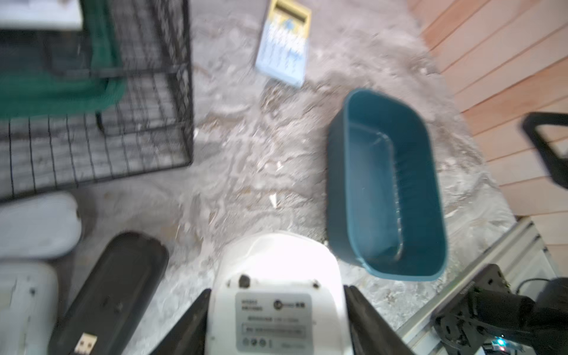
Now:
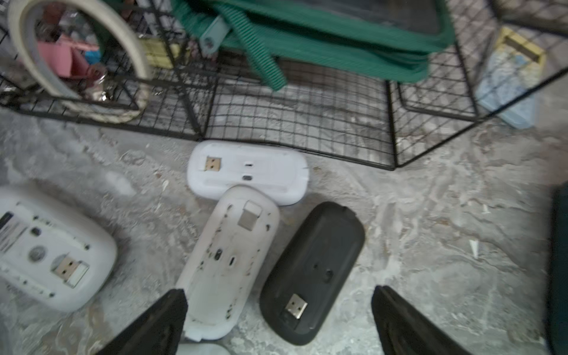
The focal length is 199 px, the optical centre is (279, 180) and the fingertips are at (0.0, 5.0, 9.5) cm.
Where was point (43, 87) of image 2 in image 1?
out of view
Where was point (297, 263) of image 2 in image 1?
[81, 308]
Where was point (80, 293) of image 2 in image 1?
out of view
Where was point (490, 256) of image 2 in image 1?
[286, 201]
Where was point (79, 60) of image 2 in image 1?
out of view
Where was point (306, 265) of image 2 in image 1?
[92, 306]
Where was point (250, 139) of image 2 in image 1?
[12, 194]
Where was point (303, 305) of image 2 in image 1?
[93, 340]
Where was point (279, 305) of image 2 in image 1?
[66, 350]
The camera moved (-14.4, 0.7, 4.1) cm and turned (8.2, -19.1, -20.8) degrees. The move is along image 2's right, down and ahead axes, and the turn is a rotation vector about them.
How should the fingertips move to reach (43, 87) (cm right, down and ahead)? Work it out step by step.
Match in image 1: out of view, so can't triangulate
Estimated depth ≈ 16.7 cm
Right of the camera ≈ -19.8 cm
Down from the camera ≈ -7.4 cm
From the fingertips = (right, down, depth) - fingertips = (-19.8, -7.4, 16.7) - (0.0, 5.0, 9.5) = (-19.8, -12.4, 7.2) cm
Between the fingers? no
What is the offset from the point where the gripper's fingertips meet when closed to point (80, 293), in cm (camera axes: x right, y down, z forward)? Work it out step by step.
Match in image 1: out of view, so can't triangulate
Estimated depth ≈ 13.9 cm
Right of the camera ≈ -13.9 cm
Down from the camera ≈ 7.4 cm
From the fingertips = (right, down, depth) - fingertips = (-13.9, 7.4, 13.9) - (0.0, 5.0, 9.5) = (-13.9, 2.4, 4.4) cm
Between the fingers? no
